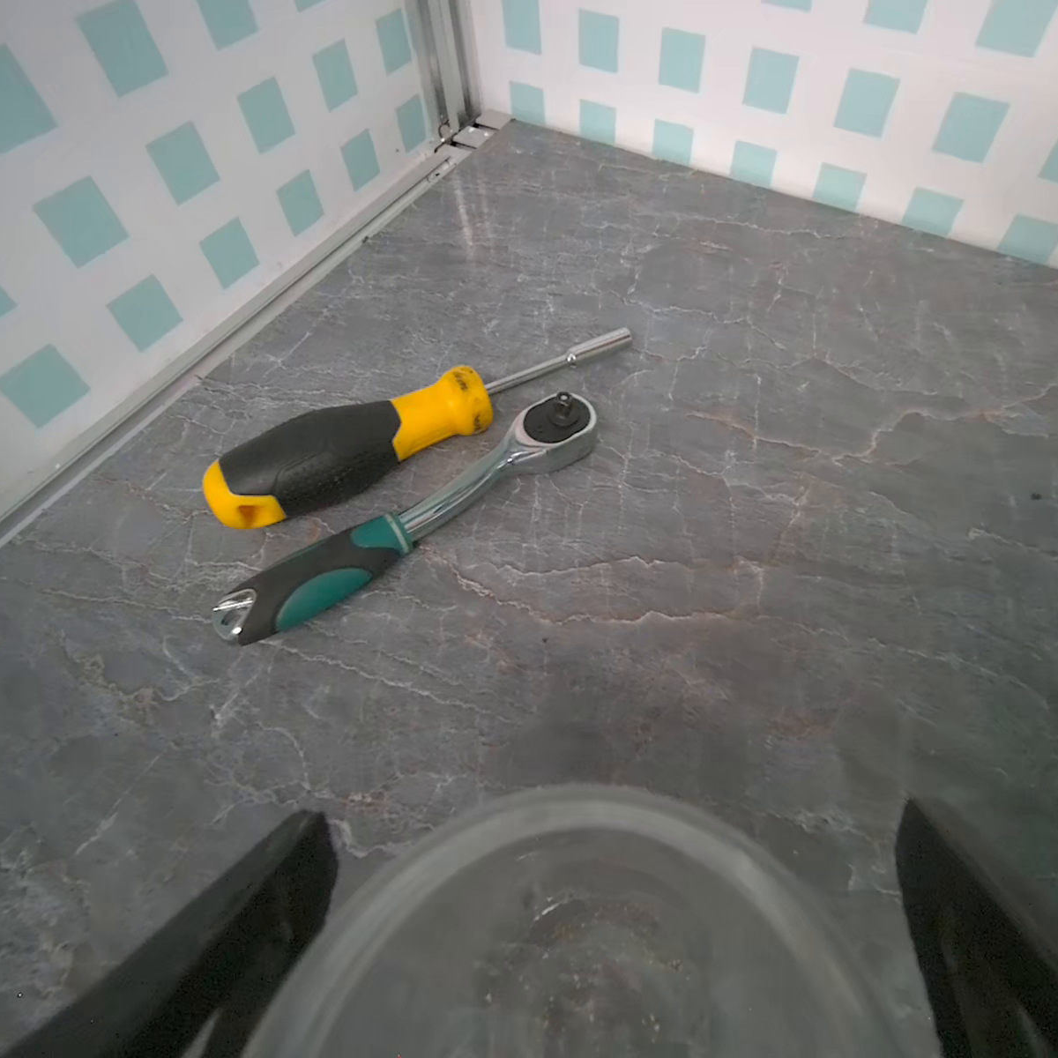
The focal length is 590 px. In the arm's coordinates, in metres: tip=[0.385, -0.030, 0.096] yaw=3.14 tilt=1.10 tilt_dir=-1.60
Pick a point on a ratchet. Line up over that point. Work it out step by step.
Ratchet: at (319, 575)
Going straight down, the gripper lands at: (593, 900)
Offset right in the image ≈ -0.095 m
Offset up in the image ≈ 0.088 m
Image right, in the arm's axes = (cos(yaw), sin(yaw)) = (cos(3.14), sin(3.14)) = (-1.000, 0.002)
Image up, in the arm's axes = (-sin(yaw), cos(yaw)) = (-0.002, -1.000)
Move = offset right * image right + offset up * image up = -0.095 * (-1.000, 0.002) + 0.088 * (-0.002, -1.000) = (0.095, -0.088) m
Target = tip + move = (0.385, -0.030) + (0.095, -0.088) = (0.480, -0.118) m
Distance to move = sqrt(0.095^2 + (-0.088)^2) = 0.129 m
Lined up already (within 0.02 m)? 0.129 >= 0.02, so no
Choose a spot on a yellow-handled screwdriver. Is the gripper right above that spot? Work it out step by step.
Yellow-handled screwdriver: at (313, 460)
Going straight down, the gripper lands at: (593, 900)
Offset right in the image ≈ -0.103 m
Offset up in the image ≈ 0.125 m
Image right, in the arm's axes = (cos(yaw), sin(yaw)) = (cos(3.14), sin(3.14)) = (-1.000, 0.002)
Image up, in the arm's axes = (-sin(yaw), cos(yaw)) = (-0.002, -1.000)
Move = offset right * image right + offset up * image up = -0.103 * (-1.000, 0.002) + 0.125 * (-0.002, -1.000) = (0.103, -0.125) m
Target = tip + move = (0.385, -0.030) + (0.103, -0.125) = (0.488, -0.155) m
Distance to move = sqrt(0.103^2 + (-0.125)^2) = 0.162 m
Lined up (within 0.02 m)? 0.162 >= 0.02, so no
